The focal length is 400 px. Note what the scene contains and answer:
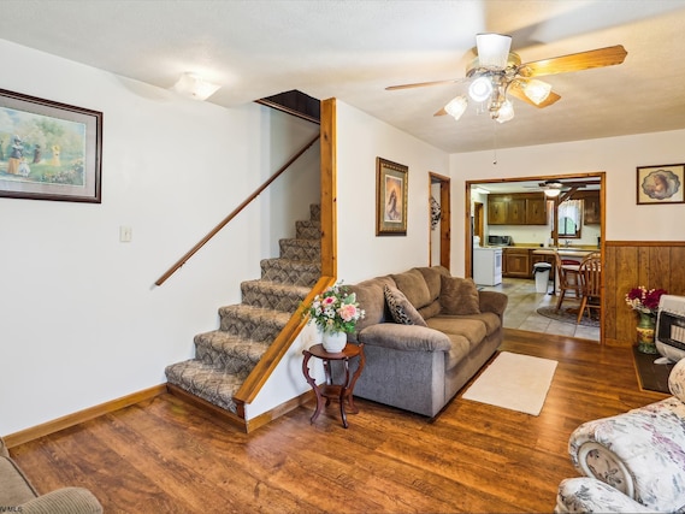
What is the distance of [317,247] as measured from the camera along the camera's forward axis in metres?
3.79

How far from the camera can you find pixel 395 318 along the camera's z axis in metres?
3.17

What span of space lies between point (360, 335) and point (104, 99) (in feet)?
7.86

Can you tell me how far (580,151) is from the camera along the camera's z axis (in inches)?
184

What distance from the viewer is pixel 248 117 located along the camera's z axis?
3.69 meters

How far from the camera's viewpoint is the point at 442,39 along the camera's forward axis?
2143mm

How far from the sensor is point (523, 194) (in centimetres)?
1032

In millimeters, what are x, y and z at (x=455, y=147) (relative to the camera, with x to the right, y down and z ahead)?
(1386, -1351, 5034)

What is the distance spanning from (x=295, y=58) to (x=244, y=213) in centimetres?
164

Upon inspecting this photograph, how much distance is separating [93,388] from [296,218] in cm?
245

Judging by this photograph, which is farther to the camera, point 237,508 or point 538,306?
point 538,306

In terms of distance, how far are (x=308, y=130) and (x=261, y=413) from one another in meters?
3.05

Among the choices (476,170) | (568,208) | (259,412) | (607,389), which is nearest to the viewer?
(259,412)

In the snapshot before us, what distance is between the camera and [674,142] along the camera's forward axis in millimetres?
4267

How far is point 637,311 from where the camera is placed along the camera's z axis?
4.38 m

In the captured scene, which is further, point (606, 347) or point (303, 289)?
point (606, 347)

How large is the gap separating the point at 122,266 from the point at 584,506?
2824 millimetres

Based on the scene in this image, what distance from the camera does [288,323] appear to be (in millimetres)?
2942

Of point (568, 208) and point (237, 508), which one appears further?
point (568, 208)

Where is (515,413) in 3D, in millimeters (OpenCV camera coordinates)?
(1202, 1090, 2861)

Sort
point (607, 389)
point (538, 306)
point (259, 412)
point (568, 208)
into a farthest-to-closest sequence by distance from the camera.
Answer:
point (568, 208) > point (538, 306) > point (607, 389) > point (259, 412)

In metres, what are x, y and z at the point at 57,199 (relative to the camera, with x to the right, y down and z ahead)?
(-1.77, -0.36, 2.44)

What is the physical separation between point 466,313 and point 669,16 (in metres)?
2.70
